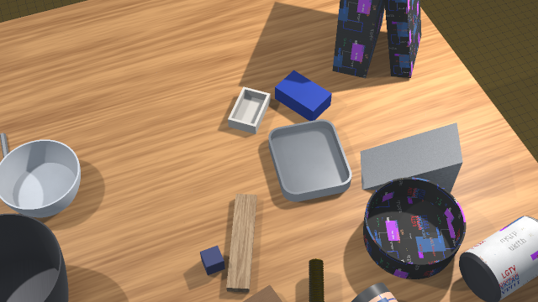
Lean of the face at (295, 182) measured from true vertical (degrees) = 90
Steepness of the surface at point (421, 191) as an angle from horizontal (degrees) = 87
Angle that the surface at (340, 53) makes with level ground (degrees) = 90
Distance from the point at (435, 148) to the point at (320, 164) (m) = 0.169
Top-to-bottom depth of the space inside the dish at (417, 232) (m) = 0.043
